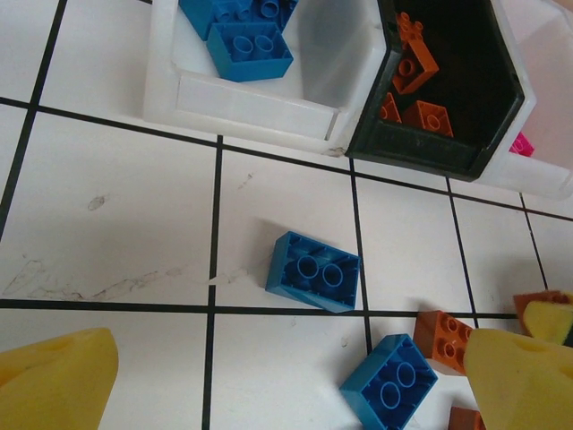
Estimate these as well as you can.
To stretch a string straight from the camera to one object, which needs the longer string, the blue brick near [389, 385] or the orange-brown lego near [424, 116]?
the orange-brown lego
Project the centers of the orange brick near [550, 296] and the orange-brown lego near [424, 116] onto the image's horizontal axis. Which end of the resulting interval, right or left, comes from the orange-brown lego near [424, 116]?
left
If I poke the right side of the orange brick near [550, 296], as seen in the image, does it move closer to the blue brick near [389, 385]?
yes
